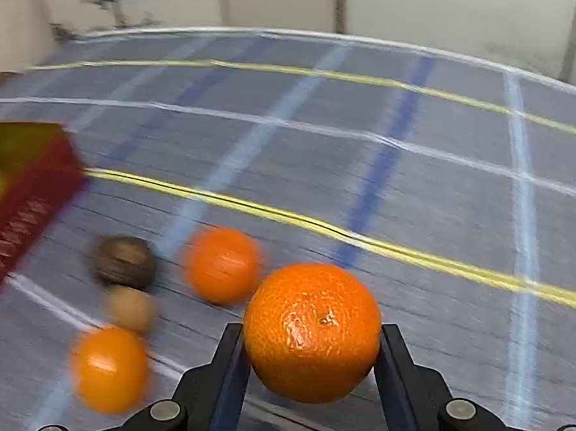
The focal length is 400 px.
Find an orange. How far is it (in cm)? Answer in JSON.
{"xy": [311, 325], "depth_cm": 9.9}
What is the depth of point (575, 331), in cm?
17.1
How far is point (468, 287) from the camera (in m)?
0.197
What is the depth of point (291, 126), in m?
0.314
